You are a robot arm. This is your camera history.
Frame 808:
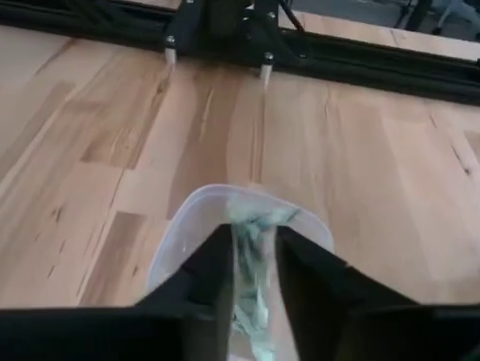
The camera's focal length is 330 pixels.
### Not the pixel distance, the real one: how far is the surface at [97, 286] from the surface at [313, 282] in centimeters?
15.8 cm

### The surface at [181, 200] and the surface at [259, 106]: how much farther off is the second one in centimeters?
9.0 cm

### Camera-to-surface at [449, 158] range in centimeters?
31.3 cm

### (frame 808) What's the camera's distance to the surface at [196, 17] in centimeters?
36.6 cm

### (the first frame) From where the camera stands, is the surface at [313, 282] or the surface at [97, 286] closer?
the surface at [313, 282]

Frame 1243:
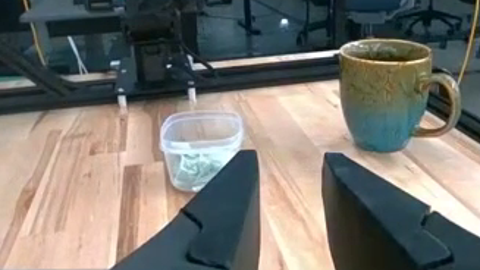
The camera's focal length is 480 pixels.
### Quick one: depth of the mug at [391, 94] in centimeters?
49.2 cm

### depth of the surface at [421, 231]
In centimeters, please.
6.9 cm

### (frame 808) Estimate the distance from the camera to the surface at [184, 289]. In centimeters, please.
6.4 cm

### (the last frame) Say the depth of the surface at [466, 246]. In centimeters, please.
6.5 cm

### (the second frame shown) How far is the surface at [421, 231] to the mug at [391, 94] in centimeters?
44.6 cm

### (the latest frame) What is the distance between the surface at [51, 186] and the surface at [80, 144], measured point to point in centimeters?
10.7 cm

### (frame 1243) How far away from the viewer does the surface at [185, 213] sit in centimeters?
7.7 cm

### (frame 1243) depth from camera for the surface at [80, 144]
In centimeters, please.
60.5 cm

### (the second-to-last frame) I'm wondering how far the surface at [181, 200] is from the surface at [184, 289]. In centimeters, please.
17.4 cm

